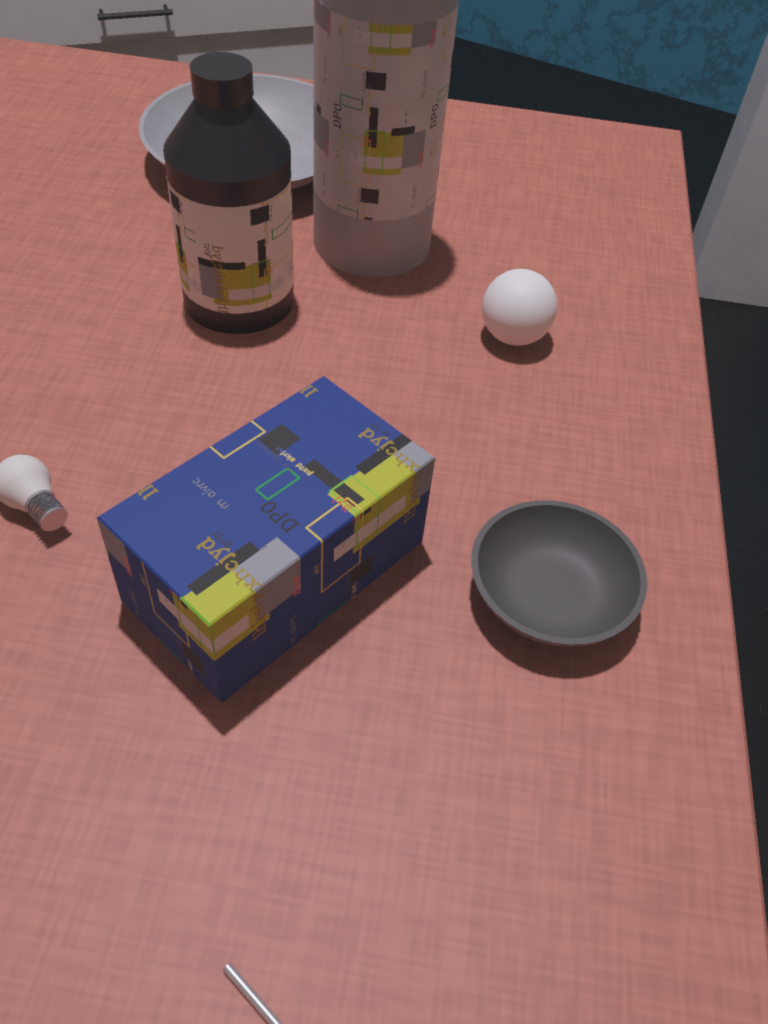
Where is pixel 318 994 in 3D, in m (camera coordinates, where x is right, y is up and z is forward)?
(-0.022, -0.164, 0.306)

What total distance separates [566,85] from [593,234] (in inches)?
95.65

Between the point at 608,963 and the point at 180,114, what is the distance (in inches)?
23.40

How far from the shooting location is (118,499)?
0.437 meters

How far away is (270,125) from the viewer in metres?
0.457

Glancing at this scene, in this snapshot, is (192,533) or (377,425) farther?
(377,425)

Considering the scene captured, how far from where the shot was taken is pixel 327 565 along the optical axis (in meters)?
0.369

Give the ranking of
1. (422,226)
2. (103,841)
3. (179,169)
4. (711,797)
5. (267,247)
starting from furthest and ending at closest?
(422,226)
(267,247)
(179,169)
(711,797)
(103,841)

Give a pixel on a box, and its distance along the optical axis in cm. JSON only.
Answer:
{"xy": [268, 532], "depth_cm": 35.4}

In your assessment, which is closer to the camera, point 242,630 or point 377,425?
point 242,630

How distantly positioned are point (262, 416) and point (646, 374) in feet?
0.798

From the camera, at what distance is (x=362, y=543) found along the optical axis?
0.382 m

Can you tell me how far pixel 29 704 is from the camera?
36.7 centimetres

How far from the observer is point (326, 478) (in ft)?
1.224

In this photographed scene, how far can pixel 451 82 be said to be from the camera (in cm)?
269.7

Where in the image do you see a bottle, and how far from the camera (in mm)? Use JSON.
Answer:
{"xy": [231, 201], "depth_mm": 454}

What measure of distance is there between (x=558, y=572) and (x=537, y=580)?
0.012 meters

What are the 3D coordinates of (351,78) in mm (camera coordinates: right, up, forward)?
(-17, 227, 471)

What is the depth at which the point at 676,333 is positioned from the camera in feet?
1.789
